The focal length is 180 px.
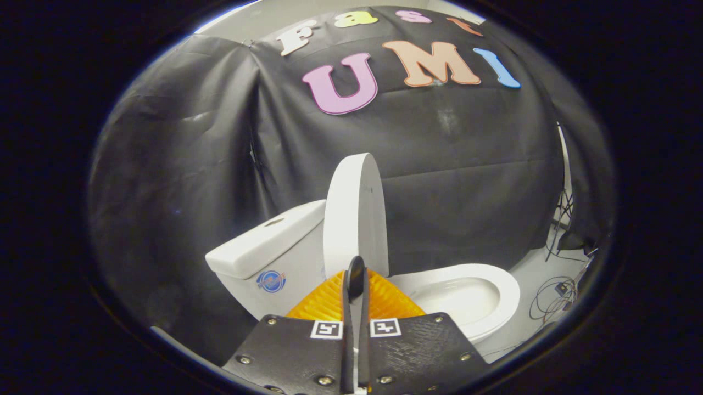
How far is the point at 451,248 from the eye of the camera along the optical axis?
59.6 cm

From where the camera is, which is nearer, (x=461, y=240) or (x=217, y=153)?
(x=217, y=153)

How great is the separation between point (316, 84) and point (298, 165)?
1.256 feet

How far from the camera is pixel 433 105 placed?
49.0cm

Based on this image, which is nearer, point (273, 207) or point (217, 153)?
point (217, 153)

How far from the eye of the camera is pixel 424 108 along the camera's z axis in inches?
19.65

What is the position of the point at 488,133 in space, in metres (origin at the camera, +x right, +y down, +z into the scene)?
(0.474, -0.297, 0.472)

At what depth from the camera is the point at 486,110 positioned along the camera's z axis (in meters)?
0.45

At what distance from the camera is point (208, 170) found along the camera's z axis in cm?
42.3

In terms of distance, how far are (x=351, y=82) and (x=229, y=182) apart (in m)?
0.59

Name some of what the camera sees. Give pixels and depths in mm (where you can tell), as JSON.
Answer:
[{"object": "toilet lid", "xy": [354, 214]}, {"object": "white toilet", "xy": [307, 263]}, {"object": "round blue sticker", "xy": [271, 281]}, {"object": "black cloth wall", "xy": [467, 181], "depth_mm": 530}, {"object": "pale floor", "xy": [535, 263]}]

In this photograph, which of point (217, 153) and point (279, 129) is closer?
point (217, 153)

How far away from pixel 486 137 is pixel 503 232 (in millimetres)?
426

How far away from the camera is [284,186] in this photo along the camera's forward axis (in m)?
0.63

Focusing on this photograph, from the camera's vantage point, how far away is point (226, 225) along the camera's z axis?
467 millimetres

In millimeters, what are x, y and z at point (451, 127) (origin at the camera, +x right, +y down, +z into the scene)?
(318, -300, 499)

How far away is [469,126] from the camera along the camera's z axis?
48.2cm

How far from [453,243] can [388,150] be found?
45.4cm
